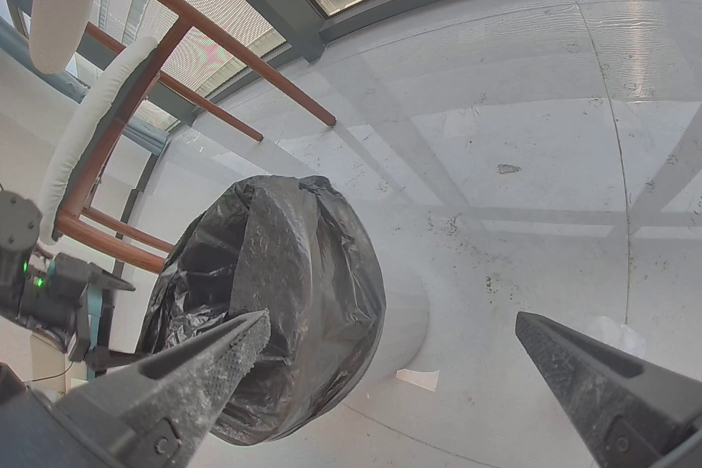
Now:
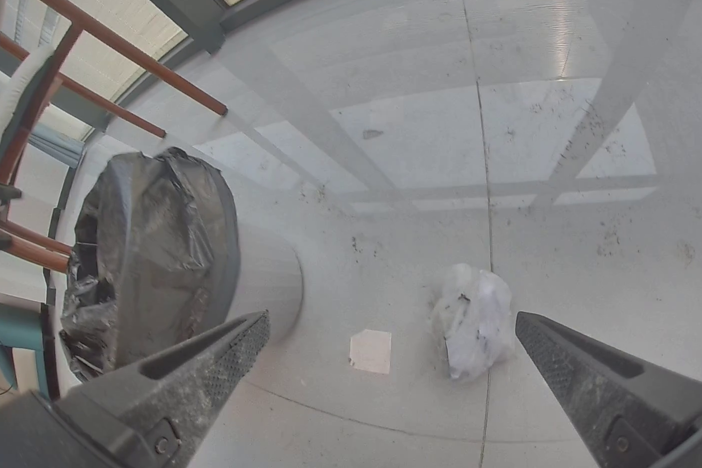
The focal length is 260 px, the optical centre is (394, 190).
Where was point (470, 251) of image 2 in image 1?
[607, 302]
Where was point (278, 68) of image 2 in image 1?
[390, 85]
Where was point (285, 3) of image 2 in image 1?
[389, 16]
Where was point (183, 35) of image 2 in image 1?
[280, 40]
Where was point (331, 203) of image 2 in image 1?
[462, 237]
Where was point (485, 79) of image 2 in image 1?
[622, 122]
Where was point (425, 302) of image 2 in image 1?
hidden
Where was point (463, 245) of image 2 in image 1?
[601, 296]
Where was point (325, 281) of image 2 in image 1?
[452, 318]
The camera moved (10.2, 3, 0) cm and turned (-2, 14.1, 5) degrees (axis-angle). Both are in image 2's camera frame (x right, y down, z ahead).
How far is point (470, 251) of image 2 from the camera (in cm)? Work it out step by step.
Match in image 1: (607, 302)
Lens distortion: too large to triangulate
Depth ≈ 28.9 cm
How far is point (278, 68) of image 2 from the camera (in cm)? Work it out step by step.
Match in image 1: (390, 85)
Lens distortion: too large to triangulate
Depth ≈ 53.7 cm
